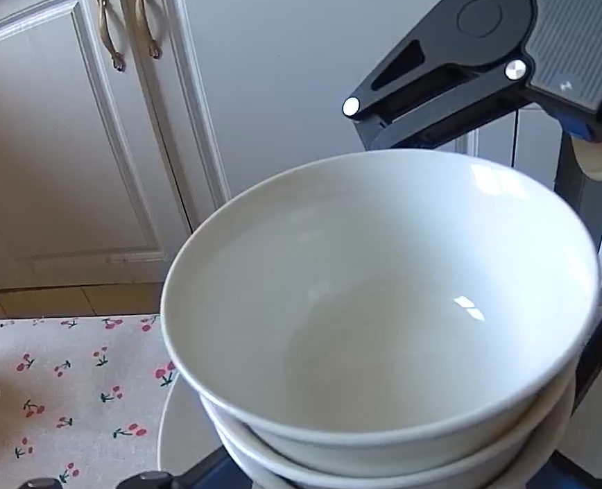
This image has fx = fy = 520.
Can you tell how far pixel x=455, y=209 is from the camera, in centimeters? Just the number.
15.2
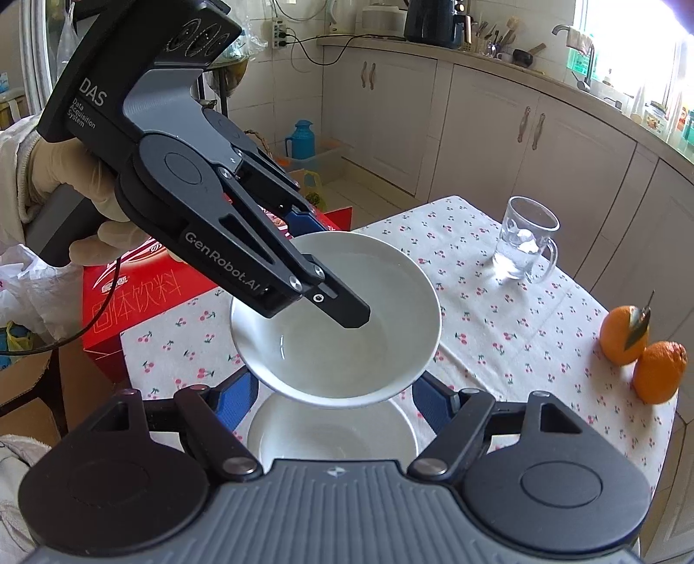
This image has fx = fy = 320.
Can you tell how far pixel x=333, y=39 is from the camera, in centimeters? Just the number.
126.0
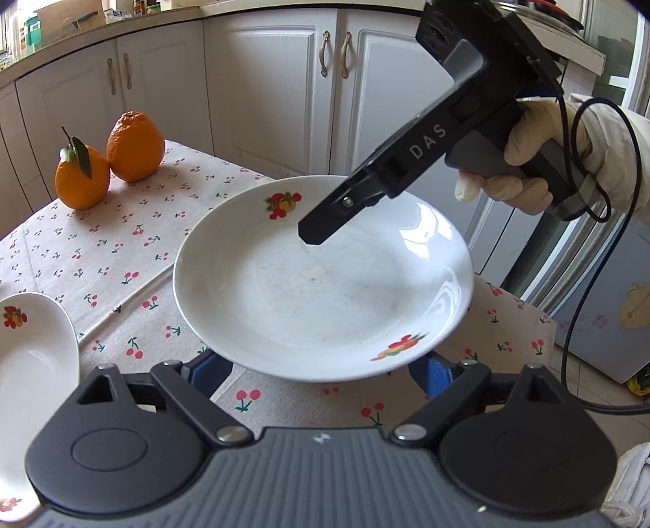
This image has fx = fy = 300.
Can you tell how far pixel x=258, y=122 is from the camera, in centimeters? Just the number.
99.5
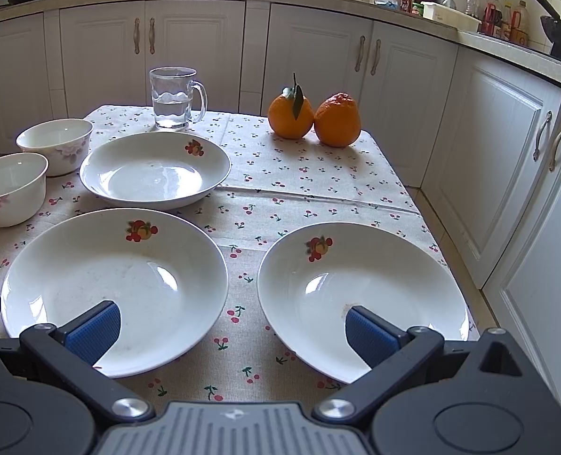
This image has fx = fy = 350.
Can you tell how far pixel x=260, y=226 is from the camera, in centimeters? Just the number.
36.9
